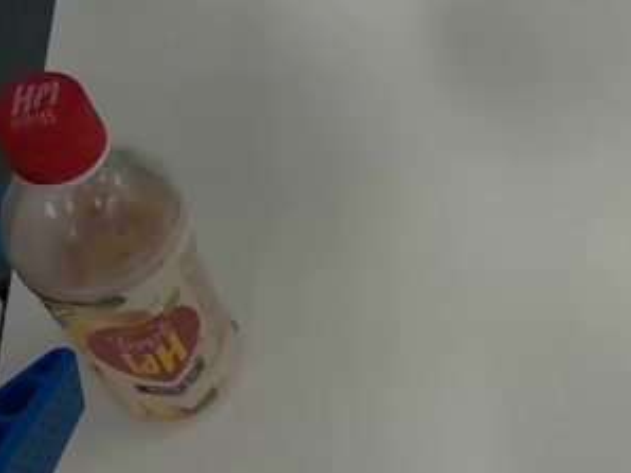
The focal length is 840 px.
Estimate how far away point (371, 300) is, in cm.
44.8
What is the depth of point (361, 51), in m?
0.559
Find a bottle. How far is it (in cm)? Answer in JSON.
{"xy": [113, 264], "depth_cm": 29.1}
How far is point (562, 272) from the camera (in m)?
0.459
